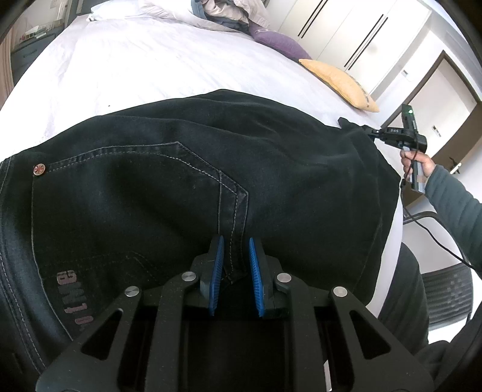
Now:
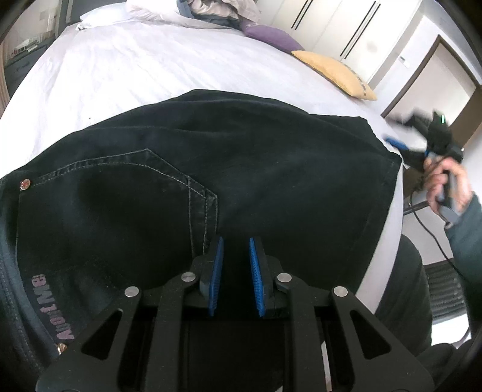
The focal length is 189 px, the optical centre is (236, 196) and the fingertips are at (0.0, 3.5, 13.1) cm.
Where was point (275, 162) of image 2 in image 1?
[303, 162]
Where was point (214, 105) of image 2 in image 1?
[242, 107]
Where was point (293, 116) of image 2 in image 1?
[311, 124]
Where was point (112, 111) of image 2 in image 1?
[134, 101]
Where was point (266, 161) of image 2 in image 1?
[294, 161]
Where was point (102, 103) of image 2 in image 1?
[121, 92]
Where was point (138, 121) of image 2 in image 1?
[166, 114]
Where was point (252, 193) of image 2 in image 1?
[283, 191]
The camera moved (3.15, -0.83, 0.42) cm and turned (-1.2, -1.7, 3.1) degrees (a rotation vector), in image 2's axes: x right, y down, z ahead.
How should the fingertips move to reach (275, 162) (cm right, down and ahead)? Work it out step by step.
Match in image 1: (303, 162)
Lens distortion: small
With the camera's turn undone = (303, 162) rotated by (1.2, 1.7, -3.1) degrees = (308, 154)
Shift in x = 308 - 275 = 33 px
Pixels from centre = 308 - 236 = 72 px
Depth = (focal length × move right - pixels from centre × move ahead) / shift = (189 × 3.15 - 72 × 0.42) / 33 = (595.35 - 30.24) / 33 = 565.11 / 33 = 17.1 cm
Right of the camera ≈ 3.7 cm
Down from the camera ≈ -3.2 cm
From the fingertips = (right, down, depth) - fingertips = (3.7, -3.2, 17.1) - (0.0, 3.5, 13.1) = (3.7, -6.7, 4.0) cm
Between the fingers? no
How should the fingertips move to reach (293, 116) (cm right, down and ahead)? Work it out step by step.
Match in image 1: (311, 124)
Lens distortion: too large to triangulate
Depth ≈ 22.2 cm
Right of the camera ≈ 7.4 cm
Down from the camera ≈ -10.4 cm
From the fingertips = (right, down, depth) - fingertips = (7.4, -10.4, 22.2) - (0.0, 3.5, 13.1) = (7.4, -13.9, 9.1) cm
Between the fingers? no
